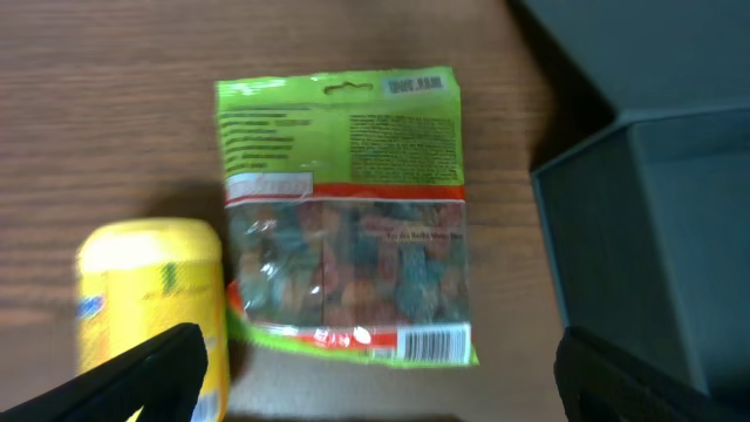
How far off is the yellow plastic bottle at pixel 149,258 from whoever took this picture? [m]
0.155
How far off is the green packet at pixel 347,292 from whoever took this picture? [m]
0.188
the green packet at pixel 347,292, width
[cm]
12.4
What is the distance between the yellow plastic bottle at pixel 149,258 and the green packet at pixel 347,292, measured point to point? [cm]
8.8
